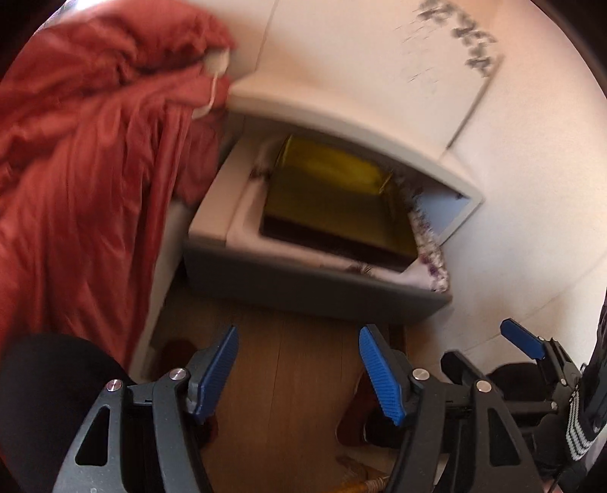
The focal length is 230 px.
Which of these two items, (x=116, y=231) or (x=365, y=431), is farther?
(x=365, y=431)

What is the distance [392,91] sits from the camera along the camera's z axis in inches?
18.06

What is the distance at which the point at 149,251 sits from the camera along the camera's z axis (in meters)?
0.266

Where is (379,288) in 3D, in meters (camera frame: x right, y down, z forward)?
(0.147, 0.049, 0.411)

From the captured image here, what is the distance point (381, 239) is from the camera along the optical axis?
477mm

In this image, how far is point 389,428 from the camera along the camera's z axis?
334mm

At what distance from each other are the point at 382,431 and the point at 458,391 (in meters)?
0.401

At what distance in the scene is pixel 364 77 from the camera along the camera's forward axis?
1.443 feet

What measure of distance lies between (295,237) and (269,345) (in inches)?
12.31

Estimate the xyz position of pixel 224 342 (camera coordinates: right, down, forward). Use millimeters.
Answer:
(-33, 35, 94)

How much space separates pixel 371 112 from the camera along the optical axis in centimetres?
45.3

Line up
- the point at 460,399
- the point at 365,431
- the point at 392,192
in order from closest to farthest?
the point at 460,399
the point at 365,431
the point at 392,192

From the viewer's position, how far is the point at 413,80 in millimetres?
419

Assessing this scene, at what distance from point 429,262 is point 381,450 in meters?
0.511

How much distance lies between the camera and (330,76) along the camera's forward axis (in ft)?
1.477

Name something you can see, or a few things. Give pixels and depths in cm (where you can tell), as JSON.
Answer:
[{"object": "white floral fabric", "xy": [433, 258], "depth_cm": 49.4}, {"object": "rumpled red blanket", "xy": [87, 159]}, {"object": "white wall", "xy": [512, 209]}, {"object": "grey bedside drawer", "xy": [304, 281], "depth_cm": 40.2}, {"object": "yellow-olive folded cloth", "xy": [334, 201], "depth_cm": 50.3}]

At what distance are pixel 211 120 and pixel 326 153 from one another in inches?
11.97

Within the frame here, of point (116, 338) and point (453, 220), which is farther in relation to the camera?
point (453, 220)
